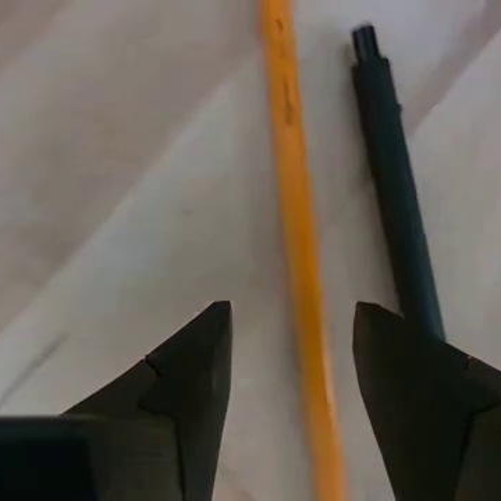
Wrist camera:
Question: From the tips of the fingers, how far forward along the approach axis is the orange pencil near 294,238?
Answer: 1.4 cm.

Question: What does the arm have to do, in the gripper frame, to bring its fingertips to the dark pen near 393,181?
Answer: 2.4 cm to the right / 3.1 cm up / 1.8 cm forward.

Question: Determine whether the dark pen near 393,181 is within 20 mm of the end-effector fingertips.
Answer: No.

